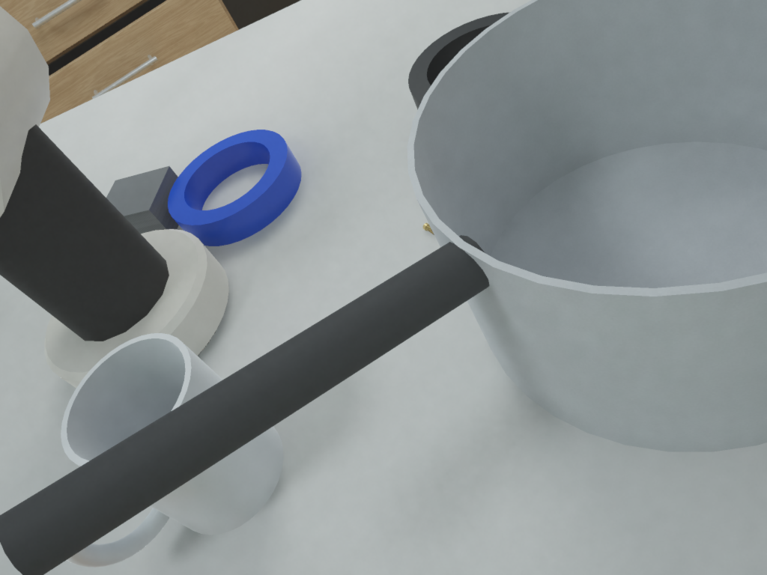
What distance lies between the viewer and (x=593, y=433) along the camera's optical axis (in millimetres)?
279

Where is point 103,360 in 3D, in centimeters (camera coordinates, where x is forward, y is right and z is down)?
(30.1, -13.5, 3.5)

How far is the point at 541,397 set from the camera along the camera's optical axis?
285mm

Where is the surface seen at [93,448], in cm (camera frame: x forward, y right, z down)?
(29.2, -13.6, 7.5)

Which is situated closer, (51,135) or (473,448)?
(473,448)

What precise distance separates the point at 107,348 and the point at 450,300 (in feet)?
0.861

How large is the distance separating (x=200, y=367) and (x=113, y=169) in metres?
0.409

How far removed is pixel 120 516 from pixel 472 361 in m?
0.192

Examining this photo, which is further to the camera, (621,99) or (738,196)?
(621,99)

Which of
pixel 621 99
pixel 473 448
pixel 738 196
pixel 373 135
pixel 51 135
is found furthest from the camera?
pixel 51 135

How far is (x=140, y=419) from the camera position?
1.069 feet

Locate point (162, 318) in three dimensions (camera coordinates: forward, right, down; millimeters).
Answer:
(388, -138, 19)

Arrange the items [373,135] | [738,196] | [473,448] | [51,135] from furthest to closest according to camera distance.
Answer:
1. [51,135]
2. [373,135]
3. [738,196]
4. [473,448]

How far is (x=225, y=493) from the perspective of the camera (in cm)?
29.8

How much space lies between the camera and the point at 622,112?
0.356m

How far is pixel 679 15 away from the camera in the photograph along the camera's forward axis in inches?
12.12

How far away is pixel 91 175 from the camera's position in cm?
62.7

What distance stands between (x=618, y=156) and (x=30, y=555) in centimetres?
34.9

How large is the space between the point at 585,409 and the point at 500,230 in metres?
0.138

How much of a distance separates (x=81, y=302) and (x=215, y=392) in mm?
214

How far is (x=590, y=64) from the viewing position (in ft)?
1.096

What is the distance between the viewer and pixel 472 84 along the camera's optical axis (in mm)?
311
